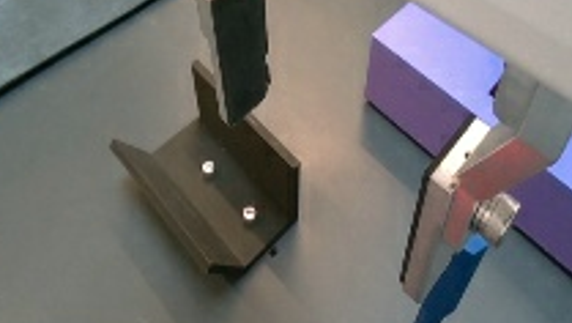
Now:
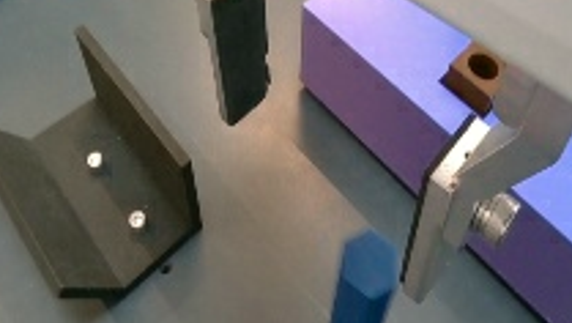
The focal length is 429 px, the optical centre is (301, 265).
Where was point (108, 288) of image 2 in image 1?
[236, 266]
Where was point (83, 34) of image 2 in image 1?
[197, 65]
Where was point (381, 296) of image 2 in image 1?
[478, 249]
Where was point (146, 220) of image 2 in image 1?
[256, 213]
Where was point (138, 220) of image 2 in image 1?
[250, 213]
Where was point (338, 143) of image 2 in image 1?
[400, 147]
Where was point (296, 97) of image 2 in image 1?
[362, 110]
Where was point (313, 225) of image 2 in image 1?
[387, 214]
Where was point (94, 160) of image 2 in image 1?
[208, 167]
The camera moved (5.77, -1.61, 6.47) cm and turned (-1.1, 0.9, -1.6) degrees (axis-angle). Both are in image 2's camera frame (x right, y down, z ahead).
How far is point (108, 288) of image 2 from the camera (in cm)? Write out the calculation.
Same point in image 1: (236, 266)
Lens distortion: small
Corrected for the turn = (236, 266) rotated by (1.1, -0.9, 1.6) degrees = (229, 256)
Shift in x = 229 - 108 = 121 px
Pixels from centre = 229 - 301 = -72 px
Depth = (focal length * move right - pixels from centre * move ahead) / shift = (429 * 5.77 - (-72) * 6.47) / 121 = (2475.33 - (-465.84)) / 121 = 2941.17 / 121 = 24.3 cm
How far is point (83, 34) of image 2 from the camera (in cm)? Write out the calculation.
Same point in image 1: (197, 65)
Lens distortion: small, but non-square pixels can throw off triangulation
Depth ~ 27.6 cm
